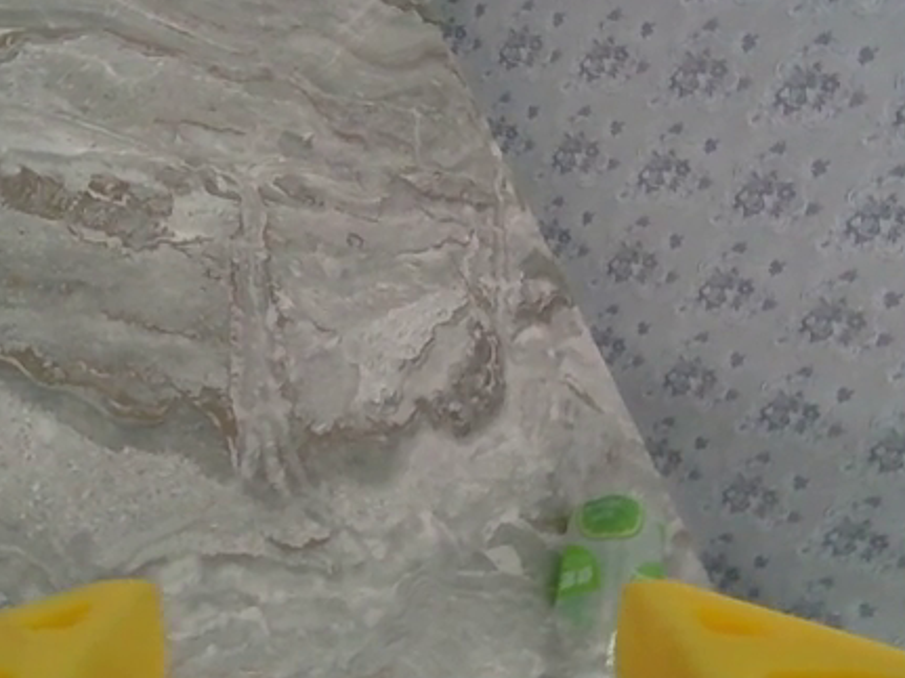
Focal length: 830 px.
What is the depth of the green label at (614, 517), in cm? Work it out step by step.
True span ≈ 4.2 cm
Edge pixels: (580, 517), (643, 517)
Apparent span = 643 − 580 = 63 px
Distance from the camera = focal length × true span ÷ apparent span = 830 × 4.2 ÷ 63 = 55.3 cm
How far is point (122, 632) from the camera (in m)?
0.08
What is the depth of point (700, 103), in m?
0.69
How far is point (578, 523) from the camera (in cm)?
56.7
